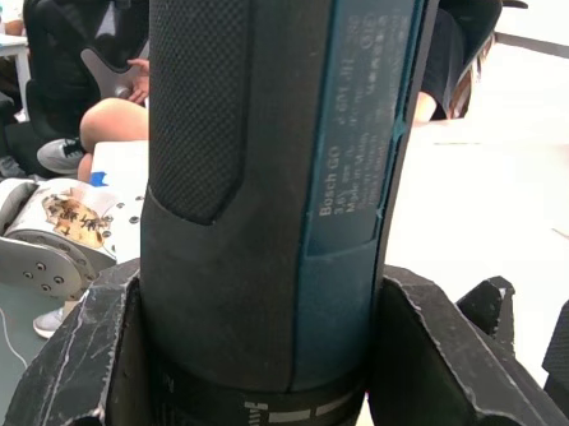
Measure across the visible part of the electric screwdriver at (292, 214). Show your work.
Actual size ≈ 3.3 cm
Opposite edges: (144, 210), (390, 218)
Size in the image = √((390 - 144)² + (218 - 210)²) = 246 px
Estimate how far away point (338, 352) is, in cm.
7.0
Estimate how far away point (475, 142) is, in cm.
64.2
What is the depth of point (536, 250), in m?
0.389
